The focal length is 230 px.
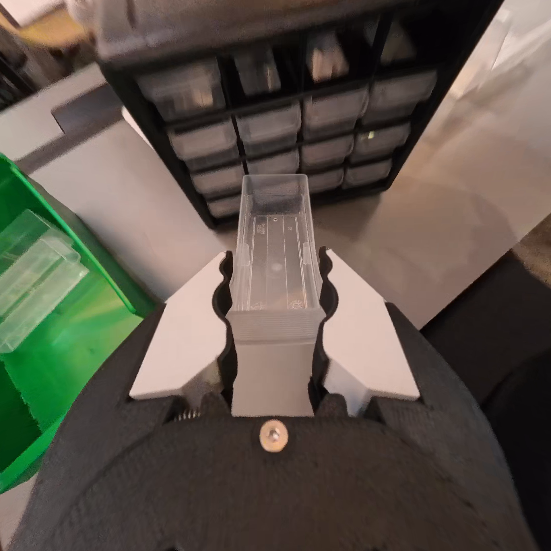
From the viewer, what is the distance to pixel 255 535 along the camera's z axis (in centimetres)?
3.7

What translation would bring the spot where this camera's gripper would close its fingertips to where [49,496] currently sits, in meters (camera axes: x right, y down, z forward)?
(-0.043, 0.058, -0.107)

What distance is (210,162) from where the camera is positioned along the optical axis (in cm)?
22.9

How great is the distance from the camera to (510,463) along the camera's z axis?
0.209m

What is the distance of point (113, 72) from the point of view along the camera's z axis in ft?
0.475

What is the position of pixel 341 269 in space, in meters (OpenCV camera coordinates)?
(0.032, -0.003, 0.112)

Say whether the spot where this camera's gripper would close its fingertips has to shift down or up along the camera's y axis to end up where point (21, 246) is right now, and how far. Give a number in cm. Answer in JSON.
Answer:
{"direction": "up", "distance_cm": 2.7}

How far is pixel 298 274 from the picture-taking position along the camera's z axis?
5.76 inches

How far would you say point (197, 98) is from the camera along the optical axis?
179 millimetres

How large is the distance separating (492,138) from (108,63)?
1.630 feet

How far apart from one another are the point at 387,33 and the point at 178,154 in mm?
179

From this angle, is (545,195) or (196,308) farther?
(545,195)

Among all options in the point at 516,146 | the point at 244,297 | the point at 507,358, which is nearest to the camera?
the point at 244,297

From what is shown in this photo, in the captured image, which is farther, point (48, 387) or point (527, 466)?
point (48, 387)

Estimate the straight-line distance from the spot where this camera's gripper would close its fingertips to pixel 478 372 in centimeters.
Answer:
28.6

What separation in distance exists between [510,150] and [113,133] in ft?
2.136

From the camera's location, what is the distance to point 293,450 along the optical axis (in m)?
0.047

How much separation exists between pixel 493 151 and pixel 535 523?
1.445 ft

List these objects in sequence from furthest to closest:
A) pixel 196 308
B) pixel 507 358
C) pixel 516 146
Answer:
pixel 516 146, pixel 507 358, pixel 196 308

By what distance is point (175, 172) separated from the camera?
0.225 m

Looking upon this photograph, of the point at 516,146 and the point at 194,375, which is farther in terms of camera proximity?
the point at 516,146

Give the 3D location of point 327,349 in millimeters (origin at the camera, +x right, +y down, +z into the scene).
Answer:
(16, 23, 72)

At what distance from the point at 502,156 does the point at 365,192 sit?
0.224 meters

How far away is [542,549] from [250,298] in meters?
0.309

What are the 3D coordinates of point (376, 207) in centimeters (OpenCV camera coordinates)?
(14.7, -10.0, 33.6)

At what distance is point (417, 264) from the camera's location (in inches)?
12.09

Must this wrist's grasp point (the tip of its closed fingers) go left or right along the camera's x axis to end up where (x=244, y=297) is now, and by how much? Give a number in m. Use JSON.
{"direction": "left", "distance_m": 0.018}
